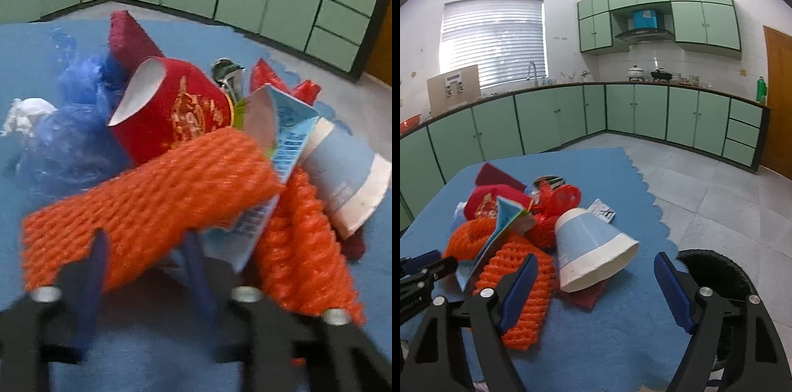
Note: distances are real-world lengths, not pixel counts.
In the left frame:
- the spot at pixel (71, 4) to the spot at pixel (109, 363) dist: 235 cm.
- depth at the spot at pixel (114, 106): 16 cm.
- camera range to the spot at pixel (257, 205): 14 cm.
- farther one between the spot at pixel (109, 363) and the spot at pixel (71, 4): The spot at pixel (71, 4).
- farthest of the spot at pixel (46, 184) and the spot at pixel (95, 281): The spot at pixel (46, 184).
